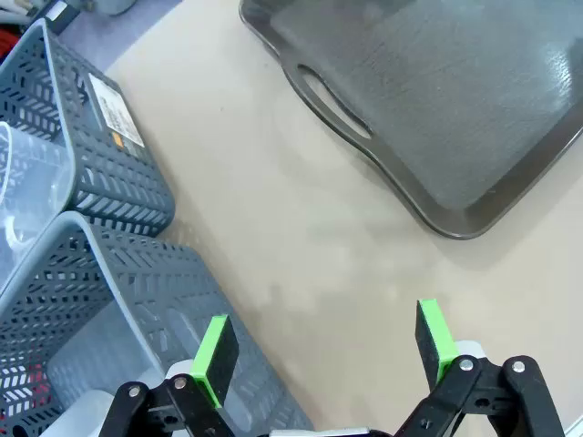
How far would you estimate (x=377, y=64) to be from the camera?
0.814 ft

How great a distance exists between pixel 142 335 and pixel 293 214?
0.498 feet

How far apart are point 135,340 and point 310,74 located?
0.932ft

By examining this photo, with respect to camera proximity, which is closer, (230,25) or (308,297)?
(308,297)

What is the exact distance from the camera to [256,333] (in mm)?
254

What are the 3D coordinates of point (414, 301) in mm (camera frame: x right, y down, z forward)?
(90, 58, 229)

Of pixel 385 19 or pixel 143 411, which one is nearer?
pixel 143 411

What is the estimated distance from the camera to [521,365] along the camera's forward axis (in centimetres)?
8.2

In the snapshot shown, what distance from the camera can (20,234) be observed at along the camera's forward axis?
27.8 cm

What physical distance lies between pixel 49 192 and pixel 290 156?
0.289 meters

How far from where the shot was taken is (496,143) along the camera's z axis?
0.220m

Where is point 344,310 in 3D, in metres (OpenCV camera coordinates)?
(0.038, 0.065, 0.240)

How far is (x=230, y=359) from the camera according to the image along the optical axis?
0.443 ft

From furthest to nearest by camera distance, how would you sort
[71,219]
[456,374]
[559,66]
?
[559,66]
[71,219]
[456,374]

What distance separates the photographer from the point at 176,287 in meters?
0.196

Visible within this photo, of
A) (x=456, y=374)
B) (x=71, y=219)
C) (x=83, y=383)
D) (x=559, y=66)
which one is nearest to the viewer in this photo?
(x=456, y=374)

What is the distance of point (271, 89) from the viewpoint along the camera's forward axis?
0.272 metres

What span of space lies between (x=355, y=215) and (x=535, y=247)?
148 millimetres

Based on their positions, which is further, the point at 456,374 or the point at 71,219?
the point at 71,219

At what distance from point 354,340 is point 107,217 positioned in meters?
0.197

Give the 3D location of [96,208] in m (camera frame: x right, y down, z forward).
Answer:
(-0.123, -0.010, 0.180)

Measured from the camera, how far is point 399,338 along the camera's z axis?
22.9 cm

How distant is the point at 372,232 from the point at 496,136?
12.8 cm
